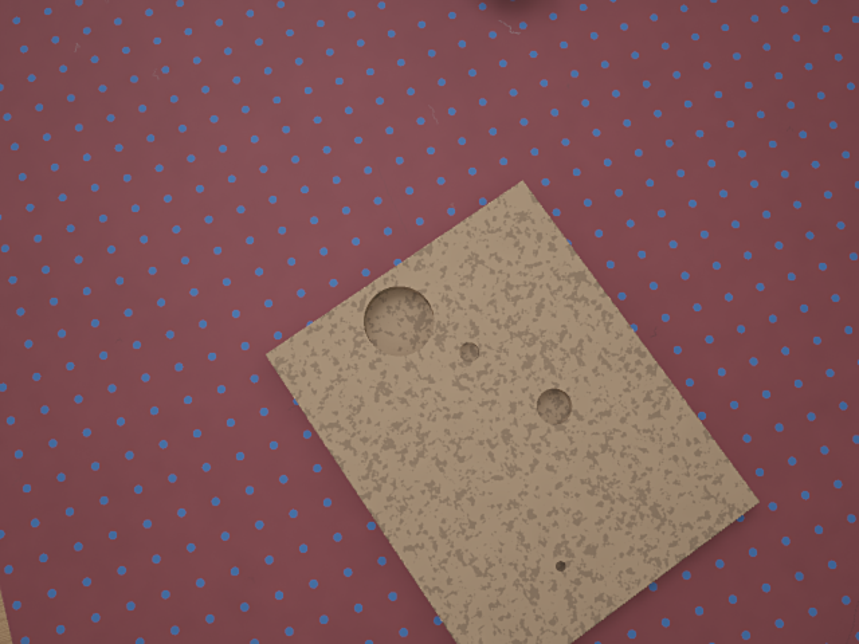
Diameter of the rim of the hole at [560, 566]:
0.5 cm
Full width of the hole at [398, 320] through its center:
3.3 cm
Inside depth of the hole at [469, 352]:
0.3 cm
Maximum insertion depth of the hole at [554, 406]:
0.7 cm
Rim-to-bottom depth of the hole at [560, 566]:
0.4 cm
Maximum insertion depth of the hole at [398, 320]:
0.9 cm
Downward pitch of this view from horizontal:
83 degrees
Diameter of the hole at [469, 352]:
0.9 cm
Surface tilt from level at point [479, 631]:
0 degrees
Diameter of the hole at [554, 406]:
1.6 cm
